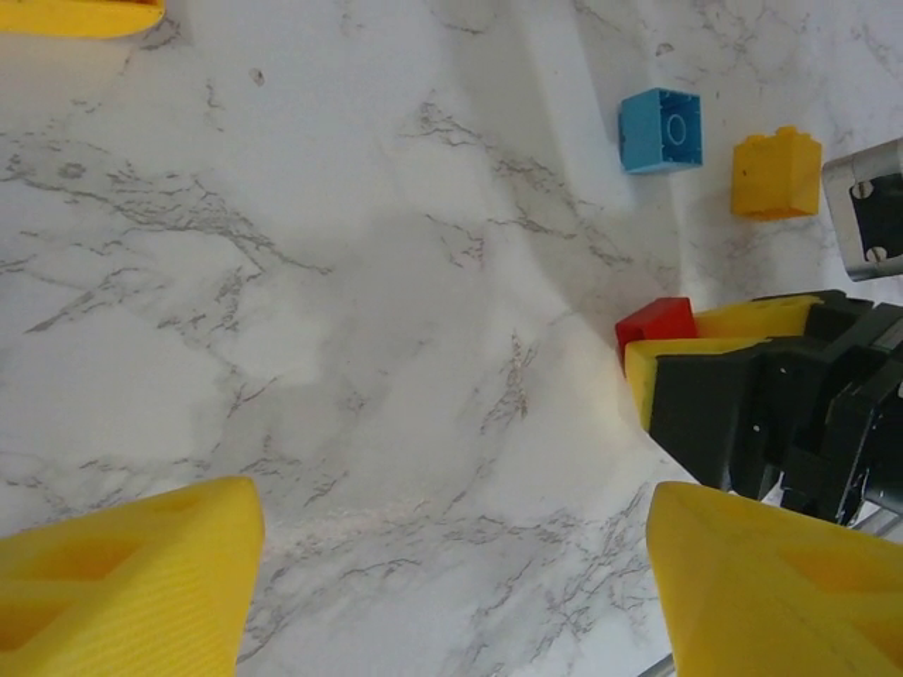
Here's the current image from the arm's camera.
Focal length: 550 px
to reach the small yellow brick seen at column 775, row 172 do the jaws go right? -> Yes
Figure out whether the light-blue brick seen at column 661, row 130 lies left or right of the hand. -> Right
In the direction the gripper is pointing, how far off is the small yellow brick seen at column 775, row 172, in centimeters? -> 22.6 centimeters
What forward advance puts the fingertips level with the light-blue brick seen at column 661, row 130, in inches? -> 7.3 inches
